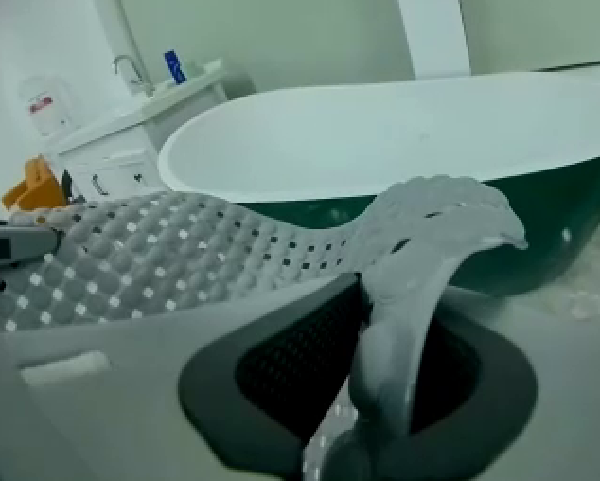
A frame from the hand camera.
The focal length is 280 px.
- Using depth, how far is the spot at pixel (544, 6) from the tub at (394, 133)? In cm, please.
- 70.6 centimeters
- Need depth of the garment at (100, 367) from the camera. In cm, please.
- I can't tell, because I don't see any garment.
